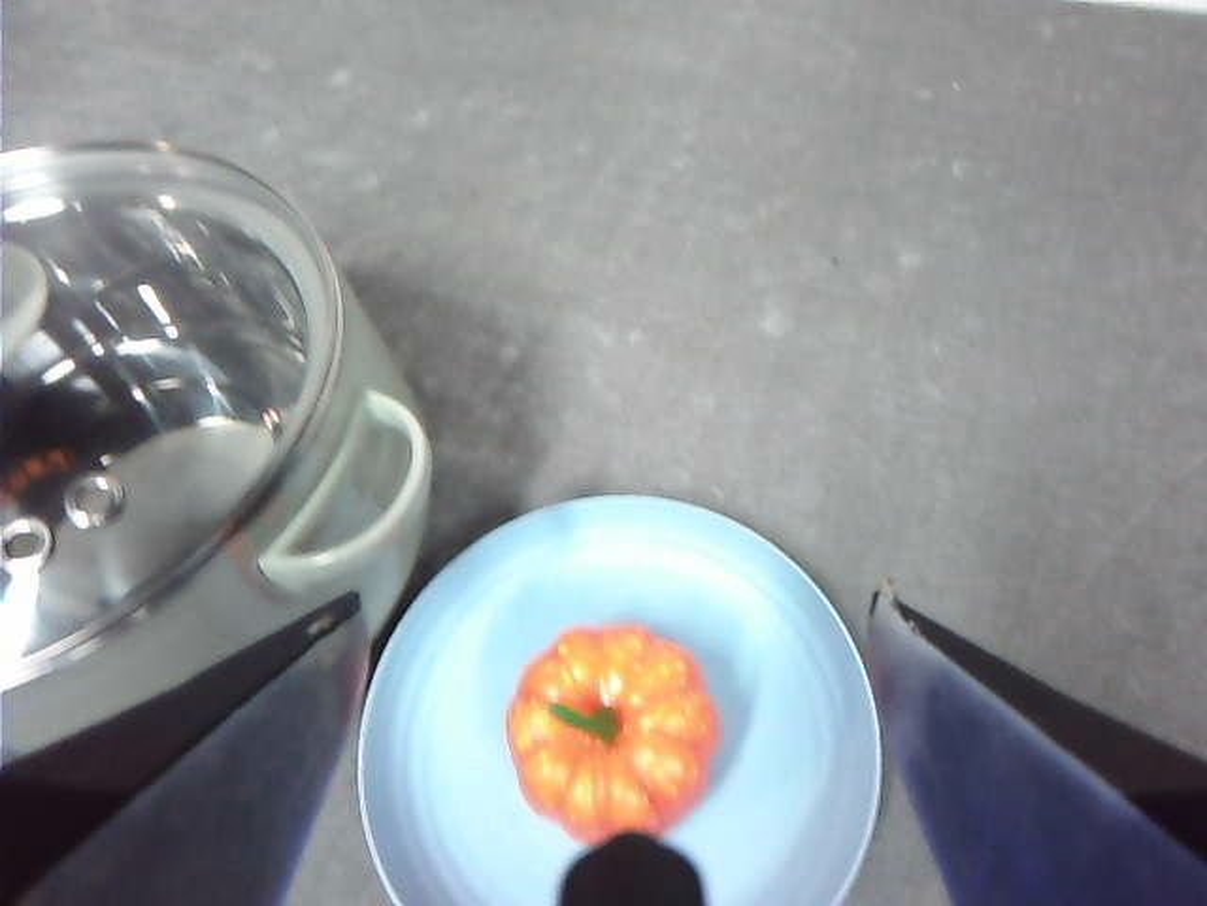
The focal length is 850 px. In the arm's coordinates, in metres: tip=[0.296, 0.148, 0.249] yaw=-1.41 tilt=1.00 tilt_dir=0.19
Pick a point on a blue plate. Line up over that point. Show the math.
Blue plate: at (777, 831)
Going straight down, the gripper lands at: (637, 880)
Error right in the picture ≈ 0.054 m
Error up in the picture ≈ 0.017 m
Picture right, in the arm's axes = (cos(yaw), sin(yaw)) = (cos(-1.41), sin(-1.41)) = (0.160, -0.987)
Picture up, in the arm's axes = (-sin(yaw), cos(yaw)) = (0.987, 0.160)
Move = error right · picture right + error up · picture up = 0.054 · (0.160, -0.987) + 0.017 · (0.987, 0.160) = (0.025, -0.051) m
New position = tip + move = (0.296, 0.148) + (0.025, -0.051) = (0.321, 0.097) m
Distance to move = √(0.025² + (-0.051)²) = 0.057 m
Already lined up (within 0.02 m)? 0.057 ≥ 0.02, so no
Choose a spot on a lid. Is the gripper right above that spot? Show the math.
Lid: at (170, 329)
Going straight down, the gripper lands at: (637, 880)
Error right in the picture ≈ -0.210 m
Error up in the picture ≈ 0.216 m
Picture right, in the arm's axes = (cos(yaw), sin(yaw)) = (cos(-1.41), sin(-1.41)) = (0.160, -0.987)
Picture up, in the arm's axes = (-sin(yaw), cos(yaw)) = (0.987, 0.160)
Move = error right · picture right + error up · picture up = -0.210 · (0.160, -0.987) + 0.216 · (0.987, 0.160) = (0.180, 0.242) m
New position = tip + move = (0.296, 0.148) + (0.180, 0.242) = (0.476, 0.390) m
Distance to move = √(0.180² + 0.242²) = 0.302 m
Lined up (within 0.02 m)? 0.302 ≥ 0.02, so no
